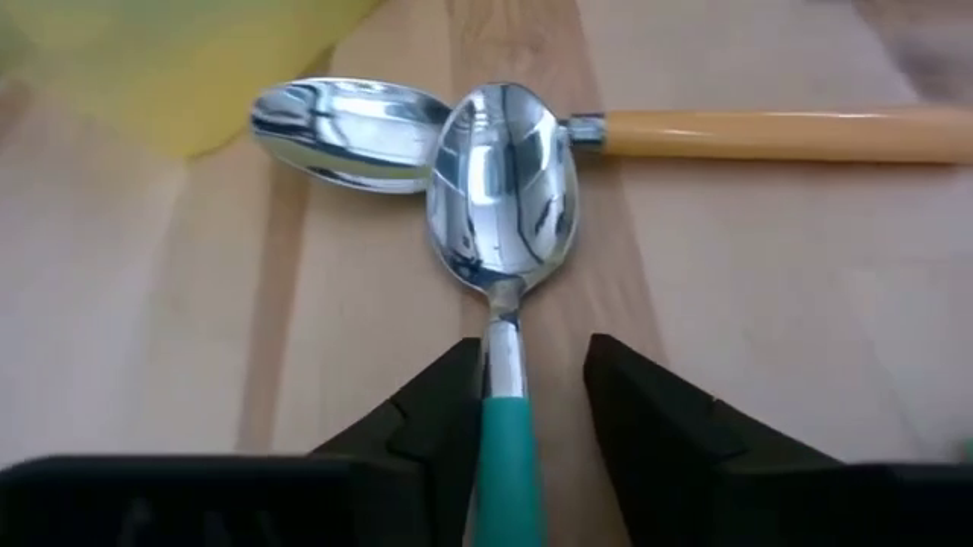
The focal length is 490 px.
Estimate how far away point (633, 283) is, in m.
0.111
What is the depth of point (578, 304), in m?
0.110
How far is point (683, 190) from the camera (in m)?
0.120
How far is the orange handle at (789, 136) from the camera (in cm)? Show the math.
Physical span ≈ 1.0 cm
Endpoints: (789, 113), (789, 158)
Apparent span = 158 - 113 = 45 px
Depth = focal length × physical span / apparent span = 490 × 1.0 / 45 = 10.9 cm
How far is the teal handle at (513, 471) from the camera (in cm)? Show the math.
Physical span ≈ 1.1 cm
Endpoints: (479, 471), (538, 471)
Apparent span = 538 - 479 = 59 px
Depth = focal length × physical span / apparent span = 490 × 1.1 / 59 = 9.1 cm
